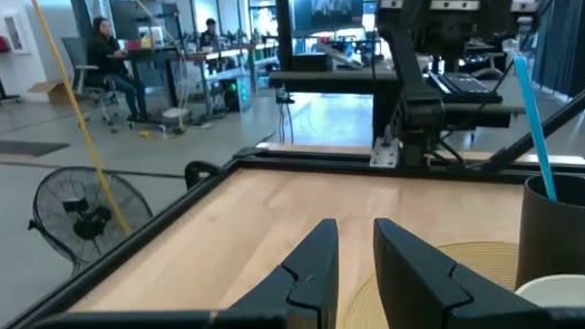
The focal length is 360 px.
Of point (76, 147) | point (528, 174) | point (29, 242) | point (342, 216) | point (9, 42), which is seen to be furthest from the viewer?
point (9, 42)

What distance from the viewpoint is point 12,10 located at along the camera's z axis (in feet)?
16.856

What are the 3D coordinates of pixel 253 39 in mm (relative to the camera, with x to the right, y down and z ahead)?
(-531, -1724, 5050)

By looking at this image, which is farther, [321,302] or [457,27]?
[457,27]

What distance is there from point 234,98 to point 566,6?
13.431 feet

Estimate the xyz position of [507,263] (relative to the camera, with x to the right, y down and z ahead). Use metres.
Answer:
(0.262, 0.121, 0.417)

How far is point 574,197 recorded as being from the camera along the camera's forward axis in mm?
333

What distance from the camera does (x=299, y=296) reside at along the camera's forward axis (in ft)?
0.201

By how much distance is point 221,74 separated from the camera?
5062mm

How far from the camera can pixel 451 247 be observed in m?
0.458

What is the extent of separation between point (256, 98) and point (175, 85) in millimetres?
1237

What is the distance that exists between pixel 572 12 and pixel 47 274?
15.902ft

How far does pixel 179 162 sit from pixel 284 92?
239.3cm

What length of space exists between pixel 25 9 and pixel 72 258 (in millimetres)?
5003

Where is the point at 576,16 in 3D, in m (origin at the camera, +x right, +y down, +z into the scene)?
(2.844, -1.487, 3.386)

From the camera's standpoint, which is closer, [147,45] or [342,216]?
[342,216]

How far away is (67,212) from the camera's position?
5.568ft

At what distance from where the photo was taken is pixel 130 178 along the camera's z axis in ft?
10.154

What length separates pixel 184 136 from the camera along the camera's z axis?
4192mm

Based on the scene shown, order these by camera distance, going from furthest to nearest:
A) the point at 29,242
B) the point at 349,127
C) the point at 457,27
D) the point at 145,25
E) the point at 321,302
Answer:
1. the point at 145,25
2. the point at 349,127
3. the point at 29,242
4. the point at 457,27
5. the point at 321,302

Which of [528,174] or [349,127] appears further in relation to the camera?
[349,127]

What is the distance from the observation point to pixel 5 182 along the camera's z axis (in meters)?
3.197

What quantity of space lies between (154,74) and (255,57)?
138.4 cm
